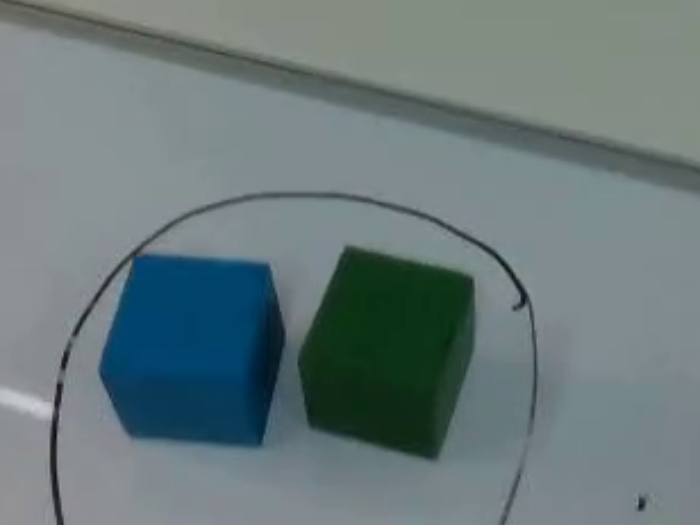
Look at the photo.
Q1. 6 in of clearance, enough for the small blue foam cube at (194, 339)?
A1. Yes.

Q2. Estimate the distance from the camera to the small blue foam cube at (194, 339).
A2. 18.5 in.

